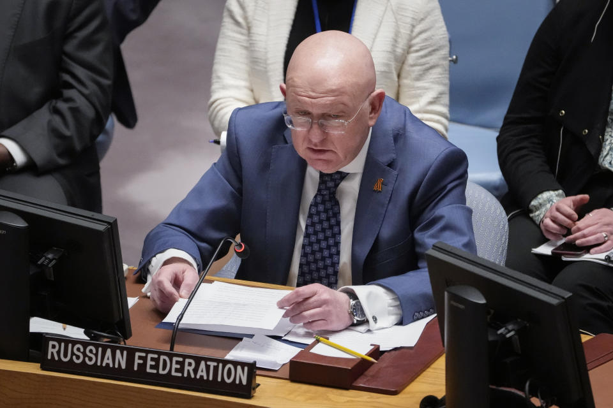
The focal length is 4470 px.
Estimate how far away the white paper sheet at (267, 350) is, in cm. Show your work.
Edge pixels: (225, 357), (301, 349)
Actual span parallel to the image plane ≈ 14.9 cm
Span in the image = sqrt((301 - 225)^2 + (357 - 349)^2) = 76 px
Distance = focal length * actual span / span in the image = 4470 * 14.9 / 76 = 876.4 cm
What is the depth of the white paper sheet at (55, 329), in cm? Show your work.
Edge pixels: (29, 324), (84, 331)
Actual span parallel to the image plane ≈ 10.8 cm
Span in the image = sqrt((84 - 29)^2 + (331 - 324)^2) = 55 px
Distance = focal length * actual span / span in the image = 4470 * 10.8 / 55 = 877.7 cm
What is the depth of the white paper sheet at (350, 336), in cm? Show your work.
Edge pixels: (282, 338), (427, 324)
Actual span parallel to the image plane ≈ 28.4 cm
Span in the image = sqrt((427 - 282)^2 + (338 - 324)^2) = 146 px
Distance = focal length * actual span / span in the image = 4470 * 28.4 / 146 = 869.5 cm
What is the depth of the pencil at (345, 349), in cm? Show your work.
Edge pixels: (314, 337), (375, 362)
Actual span parallel to the image plane ≈ 12.7 cm
Span in the image = sqrt((375 - 314)^2 + (362 - 337)^2) = 66 px
Distance = focal length * actual span / span in the image = 4470 * 12.7 / 66 = 860.1 cm
